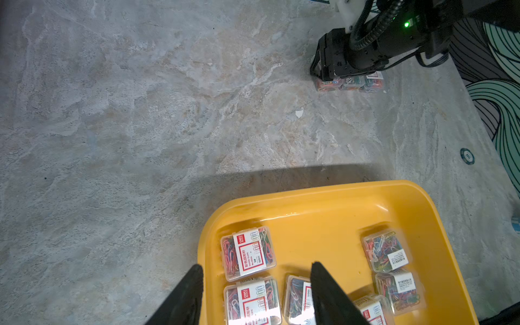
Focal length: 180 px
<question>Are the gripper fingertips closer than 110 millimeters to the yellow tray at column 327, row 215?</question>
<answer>no</answer>
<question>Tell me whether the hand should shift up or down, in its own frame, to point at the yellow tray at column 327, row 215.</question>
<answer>down</answer>
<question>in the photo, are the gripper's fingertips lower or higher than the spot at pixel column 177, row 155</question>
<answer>lower</answer>
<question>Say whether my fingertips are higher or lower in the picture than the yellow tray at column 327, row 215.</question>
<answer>lower</answer>
